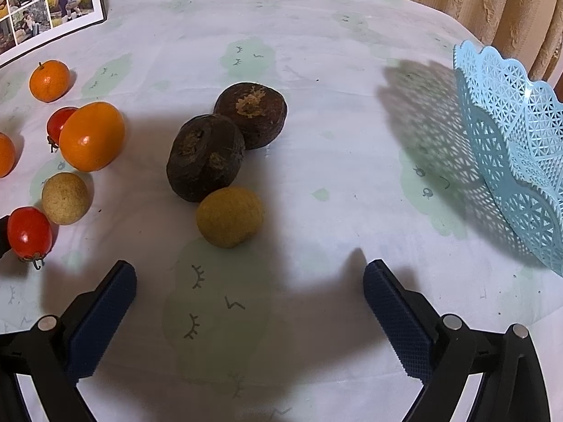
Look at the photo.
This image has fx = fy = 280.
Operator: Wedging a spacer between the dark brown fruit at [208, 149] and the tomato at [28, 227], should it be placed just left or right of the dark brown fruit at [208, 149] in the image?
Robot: left
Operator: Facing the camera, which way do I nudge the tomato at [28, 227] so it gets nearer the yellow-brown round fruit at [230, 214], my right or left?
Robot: left
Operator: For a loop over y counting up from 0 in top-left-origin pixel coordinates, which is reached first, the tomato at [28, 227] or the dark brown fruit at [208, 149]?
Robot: the dark brown fruit
